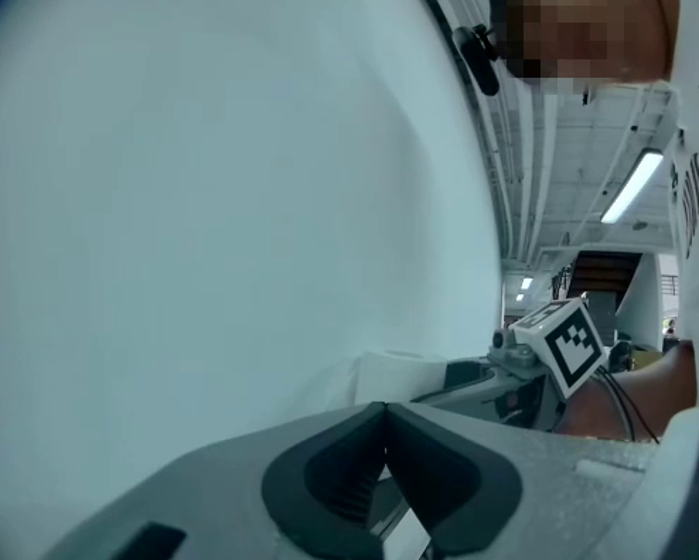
Does the gap between the lens and the surface at 278,238 exceed 31 cm? Answer yes or no. Answer: No
How long would a straight line from the surface at 368,413 to the surface at 425,122 be? Answer: 55.9 cm
From the camera, how far is the surface at 461,405? Answer: 13.7 cm
Now determine: the surface at 425,122 or the surface at 467,135, which is farther from the camera? Answer: The surface at 467,135
What's the camera depth reading for the surface at 368,413? Answer: 8.9 cm
Can you tell me whether the surface at 461,450 or the surface at 275,294 is closer to the camera? Answer: The surface at 461,450
